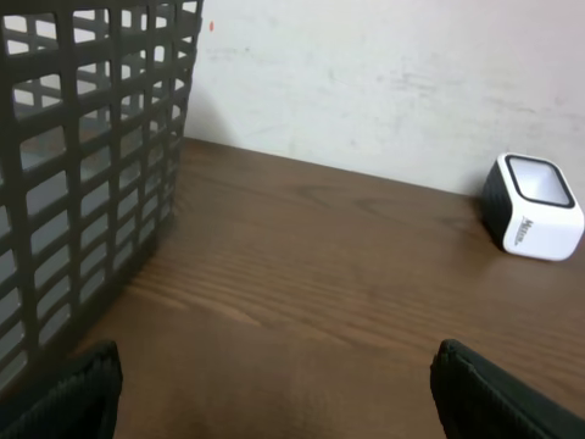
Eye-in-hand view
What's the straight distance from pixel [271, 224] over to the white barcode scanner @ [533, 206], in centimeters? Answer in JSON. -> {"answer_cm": 30.7}
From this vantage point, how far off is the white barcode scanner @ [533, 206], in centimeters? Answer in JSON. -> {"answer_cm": 47.2}
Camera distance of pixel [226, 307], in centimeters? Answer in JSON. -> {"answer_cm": 33.3}
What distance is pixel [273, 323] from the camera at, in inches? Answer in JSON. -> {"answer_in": 12.9}
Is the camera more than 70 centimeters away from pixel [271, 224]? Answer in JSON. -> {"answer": false}
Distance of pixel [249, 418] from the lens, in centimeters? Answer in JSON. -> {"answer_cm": 25.4}
